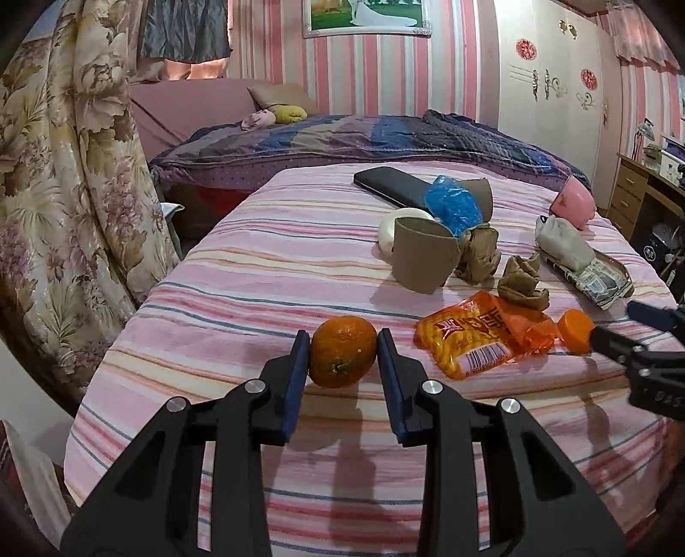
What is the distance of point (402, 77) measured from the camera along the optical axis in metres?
2.132

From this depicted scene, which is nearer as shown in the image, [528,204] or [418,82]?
[528,204]

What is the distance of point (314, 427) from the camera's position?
4.80 inches

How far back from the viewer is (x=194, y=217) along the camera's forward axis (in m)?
1.196

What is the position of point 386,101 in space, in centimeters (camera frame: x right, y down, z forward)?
(46.3, -178.3, 232.4)

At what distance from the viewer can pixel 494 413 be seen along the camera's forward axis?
0.061 metres

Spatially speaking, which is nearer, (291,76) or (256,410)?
(256,410)

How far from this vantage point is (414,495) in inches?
3.47

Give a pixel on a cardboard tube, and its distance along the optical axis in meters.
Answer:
[422, 259], 0.191 meters

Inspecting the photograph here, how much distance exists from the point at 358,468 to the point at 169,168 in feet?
4.511

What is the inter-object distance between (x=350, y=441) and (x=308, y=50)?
3190 millimetres

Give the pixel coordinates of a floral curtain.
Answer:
[64, 193]

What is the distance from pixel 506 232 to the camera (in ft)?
0.945

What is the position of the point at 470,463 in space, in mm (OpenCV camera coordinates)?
(29, 43, 43)

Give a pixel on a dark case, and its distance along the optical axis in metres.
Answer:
[392, 184], 0.370 metres

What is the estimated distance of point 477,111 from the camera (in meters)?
2.146

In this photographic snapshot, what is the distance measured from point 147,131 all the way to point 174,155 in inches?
12.86

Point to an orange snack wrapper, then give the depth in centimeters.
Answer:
(475, 336), 14.7 centimeters

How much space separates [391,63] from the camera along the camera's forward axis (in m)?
2.053

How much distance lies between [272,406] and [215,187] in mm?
1185

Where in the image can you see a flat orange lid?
[574,330]
